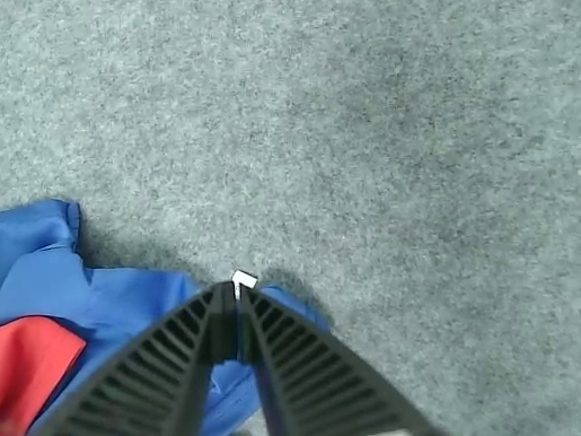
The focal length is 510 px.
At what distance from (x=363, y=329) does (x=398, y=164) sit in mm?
92

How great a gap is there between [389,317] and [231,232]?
99 millimetres

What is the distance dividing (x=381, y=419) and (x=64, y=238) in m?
0.24

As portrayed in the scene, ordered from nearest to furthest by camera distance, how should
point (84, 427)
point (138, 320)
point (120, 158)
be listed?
point (84, 427) → point (138, 320) → point (120, 158)

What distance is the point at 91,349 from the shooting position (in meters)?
0.27

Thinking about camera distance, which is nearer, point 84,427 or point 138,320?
point 84,427

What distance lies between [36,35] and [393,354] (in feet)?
0.94

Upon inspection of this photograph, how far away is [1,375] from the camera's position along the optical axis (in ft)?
0.81

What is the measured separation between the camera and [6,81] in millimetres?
314

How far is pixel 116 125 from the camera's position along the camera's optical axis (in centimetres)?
30.4

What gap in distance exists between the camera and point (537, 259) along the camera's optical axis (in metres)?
0.28

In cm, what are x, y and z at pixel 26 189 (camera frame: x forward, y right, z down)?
(30.5, -16.2, -1.8)

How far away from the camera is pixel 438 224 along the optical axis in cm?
28.1

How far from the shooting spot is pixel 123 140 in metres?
0.30

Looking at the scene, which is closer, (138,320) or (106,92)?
(138,320)

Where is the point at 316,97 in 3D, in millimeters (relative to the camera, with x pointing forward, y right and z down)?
(293, 15, -69)

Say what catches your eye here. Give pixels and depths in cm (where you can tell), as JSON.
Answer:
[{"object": "small white tag", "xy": [243, 280]}, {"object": "blue shirt", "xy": [32, 266], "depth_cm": 26.9}]

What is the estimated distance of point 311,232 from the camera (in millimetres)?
287
